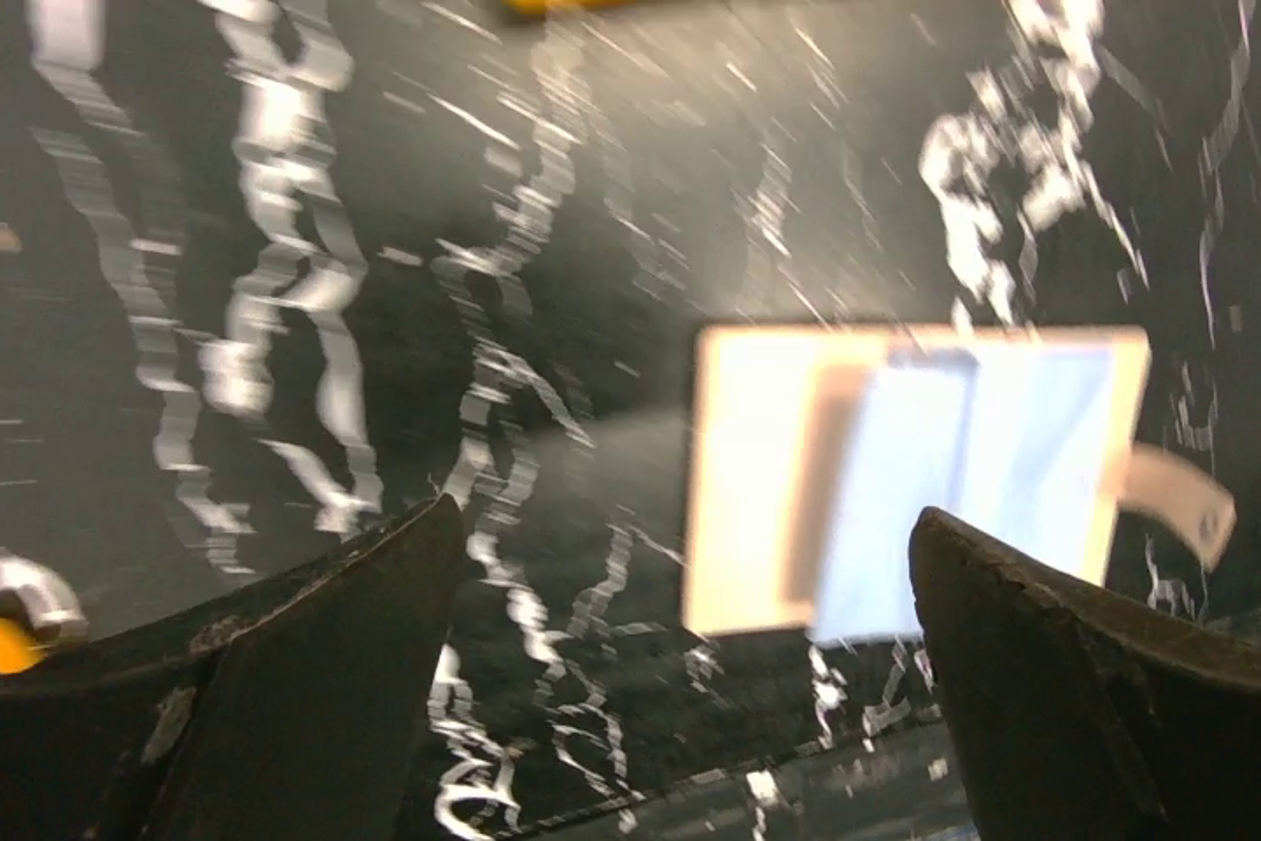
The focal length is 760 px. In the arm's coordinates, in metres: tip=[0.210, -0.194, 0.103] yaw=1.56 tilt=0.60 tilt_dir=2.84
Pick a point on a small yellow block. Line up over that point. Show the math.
Small yellow block: pixel (2, 652)
Spot straight below the gripper: (627, 398)
Offset right in the picture ≈ -0.182 m
Offset up in the picture ≈ -0.066 m
Picture right, in the arm's axes = (cos(yaw), sin(yaw)) = (cos(1.56), sin(1.56)) = (0.011, 1.000)
Picture up, in the arm's axes = (-sin(yaw), cos(yaw)) = (-1.000, 0.011)
Move = offset right · picture right + offset up · picture up = -0.182 · (0.011, 1.000) + (-0.066) · (-1.000, 0.011) = (0.064, -0.183) m
Goal = tip + move = (0.210, -0.194) + (0.064, -0.183) = (0.274, -0.377) m
Length of the move = √(0.064² + (-0.183)²) = 0.194 m
Lined up to begin with (within 0.02 m)? 0.194 ≥ 0.02, so no
